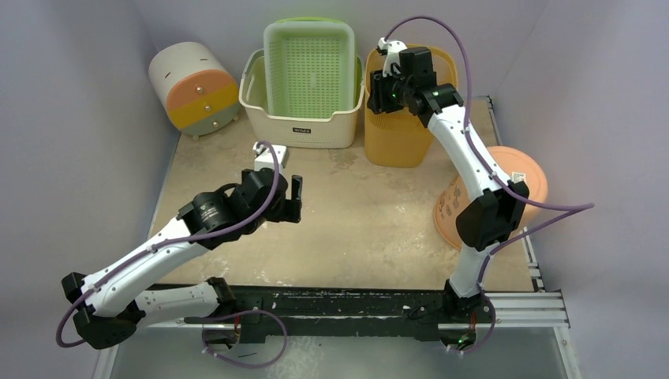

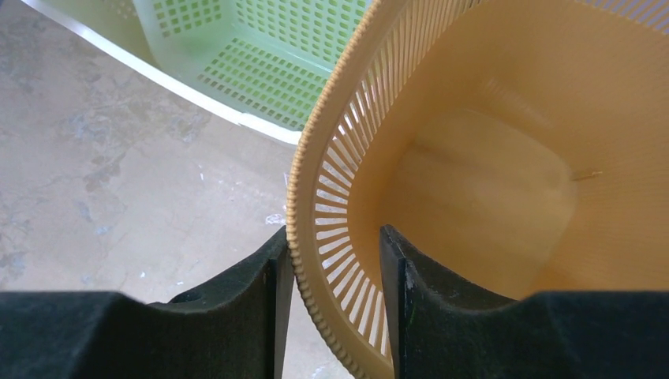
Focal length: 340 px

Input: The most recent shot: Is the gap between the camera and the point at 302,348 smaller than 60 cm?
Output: Yes.
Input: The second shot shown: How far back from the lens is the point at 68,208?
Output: The distance from the camera to the point at 68,208 is 46.9 cm.
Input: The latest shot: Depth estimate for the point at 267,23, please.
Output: Looking through the camera, the point at 267,23 is about 41.0 cm away.
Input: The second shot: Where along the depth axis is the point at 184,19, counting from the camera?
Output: The distance from the camera to the point at 184,19 is 39.1 cm.
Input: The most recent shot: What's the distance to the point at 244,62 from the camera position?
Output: By my estimate, the point at 244,62 is 42.4 cm from the camera.
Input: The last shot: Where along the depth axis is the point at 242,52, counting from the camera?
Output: The z-distance from the camera to the point at 242,52 is 42.8 cm.
